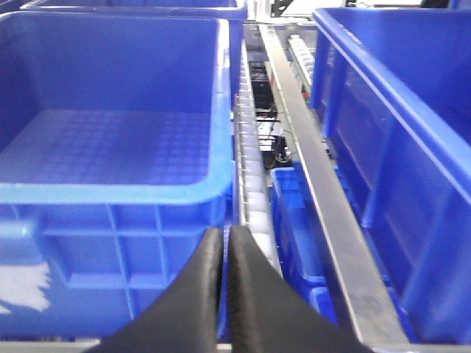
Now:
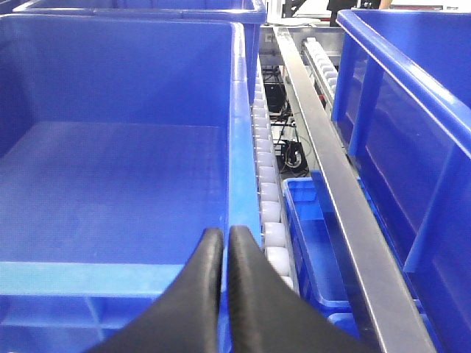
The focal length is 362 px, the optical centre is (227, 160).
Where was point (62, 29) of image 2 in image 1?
[65, 24]
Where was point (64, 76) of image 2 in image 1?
[66, 67]
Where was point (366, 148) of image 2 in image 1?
[338, 130]
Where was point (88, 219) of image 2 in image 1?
hidden
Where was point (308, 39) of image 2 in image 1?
[292, 36]
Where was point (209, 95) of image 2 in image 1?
[198, 85]
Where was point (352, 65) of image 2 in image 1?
[326, 56]
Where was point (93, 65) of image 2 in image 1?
[93, 57]
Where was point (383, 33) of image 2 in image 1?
[353, 28]
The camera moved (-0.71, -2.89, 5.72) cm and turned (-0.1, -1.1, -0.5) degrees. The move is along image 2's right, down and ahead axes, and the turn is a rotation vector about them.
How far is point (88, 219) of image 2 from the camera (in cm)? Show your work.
In image 1: hidden, so can't triangulate
Depth ~ 39.3 cm
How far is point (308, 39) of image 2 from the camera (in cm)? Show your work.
In image 1: (292, 36)
Lens distortion: small
Corrected for the turn = (292, 36) rotated by (0.1, 1.1, 0.5) degrees = (300, 35)
Parallax in x = 300 - 308 = -8 px, too small to triangulate
Depth ~ 100.3 cm
